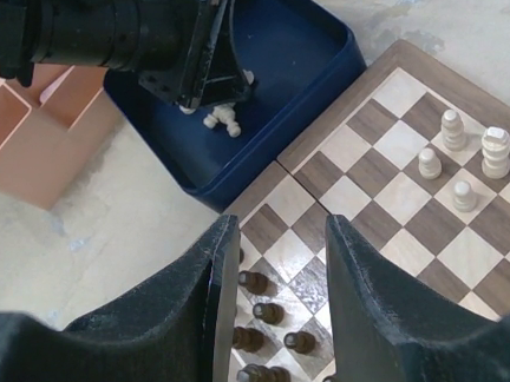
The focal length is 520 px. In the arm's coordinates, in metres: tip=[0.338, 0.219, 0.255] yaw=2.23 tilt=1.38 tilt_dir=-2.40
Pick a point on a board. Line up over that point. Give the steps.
Board: at (345, 172)
Going straight down, the gripper lands at: (420, 340)
Gap right in the picture ≈ -0.037 m
Gap up in the picture ≈ 0.120 m
Picture right, in the arm's axes = (cos(yaw), sin(yaw)) = (cos(2.23), sin(2.23)) = (-0.612, 0.790)
Picture up, in the arm's axes = (-sin(yaw), cos(yaw)) = (-0.790, -0.612)
Move = gap right · picture right + gap up · picture up = -0.037 · (-0.612, 0.790) + 0.120 · (-0.790, -0.612) = (-0.072, -0.103) m
Target = tip + move = (0.338, 0.219) + (-0.072, -0.103) = (0.266, 0.116) m
Length of the move = √((-0.072)² + (-0.103)²) = 0.126 m
Lined up already (within 0.02 m)? 0.126 ≥ 0.02, so no
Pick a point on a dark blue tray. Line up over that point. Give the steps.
Dark blue tray: at (296, 45)
Going straight down, the gripper lands at: (420, 340)
Gap right in the picture ≈ -0.081 m
Gap up in the picture ≈ 0.271 m
Picture right, in the arm's axes = (cos(yaw), sin(yaw)) = (cos(2.23), sin(2.23)) = (-0.612, 0.790)
Picture up, in the arm's axes = (-sin(yaw), cos(yaw)) = (-0.790, -0.612)
Move = gap right · picture right + gap up · picture up = -0.081 · (-0.612, 0.790) + 0.271 · (-0.790, -0.612) = (-0.165, -0.230) m
Target = tip + move = (0.338, 0.219) + (-0.165, -0.230) = (0.173, -0.011) m
Length of the move = √((-0.165)² + (-0.230)²) = 0.283 m
Lined up already (within 0.02 m)? 0.283 ≥ 0.02, so no
